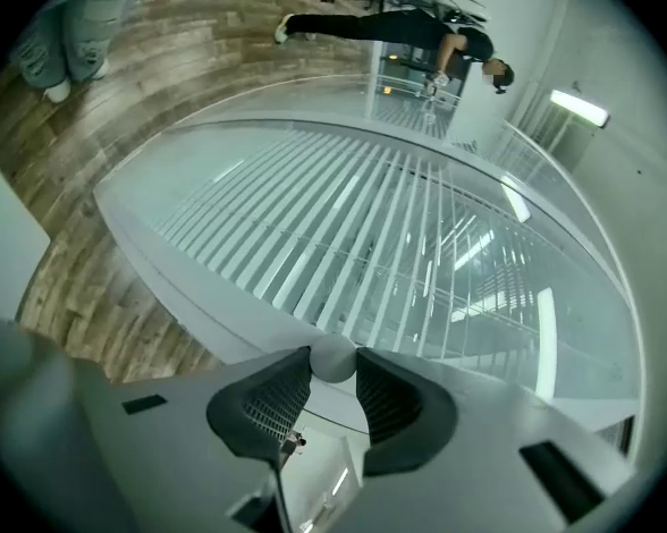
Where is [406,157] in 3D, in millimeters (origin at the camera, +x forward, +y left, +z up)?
(297, -150, 222)

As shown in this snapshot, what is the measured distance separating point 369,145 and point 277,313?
370 millimetres

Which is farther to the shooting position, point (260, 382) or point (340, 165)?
point (340, 165)

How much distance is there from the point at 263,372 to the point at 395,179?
31.0cm

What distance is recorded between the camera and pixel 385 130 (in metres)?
0.32

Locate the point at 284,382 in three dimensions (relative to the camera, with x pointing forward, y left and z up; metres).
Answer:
(0.076, 0.025, -0.059)

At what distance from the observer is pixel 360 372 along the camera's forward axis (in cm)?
9.8

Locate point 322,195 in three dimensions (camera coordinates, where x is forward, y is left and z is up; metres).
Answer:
(0.239, 0.016, 0.104)

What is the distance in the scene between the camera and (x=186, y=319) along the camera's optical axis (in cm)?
12.0

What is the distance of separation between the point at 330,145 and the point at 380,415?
0.41 metres

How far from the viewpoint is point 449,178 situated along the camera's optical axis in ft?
0.88

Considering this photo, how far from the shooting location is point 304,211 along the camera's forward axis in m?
0.22

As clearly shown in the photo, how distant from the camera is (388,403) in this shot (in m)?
0.07

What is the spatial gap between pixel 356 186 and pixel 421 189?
11.0cm

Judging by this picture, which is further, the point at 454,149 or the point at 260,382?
the point at 454,149

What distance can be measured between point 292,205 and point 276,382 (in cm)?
21.2

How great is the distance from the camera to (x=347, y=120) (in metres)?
0.35

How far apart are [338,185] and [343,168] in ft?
0.17

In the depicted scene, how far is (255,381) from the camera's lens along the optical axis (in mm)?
61

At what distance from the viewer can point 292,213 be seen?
21.9cm
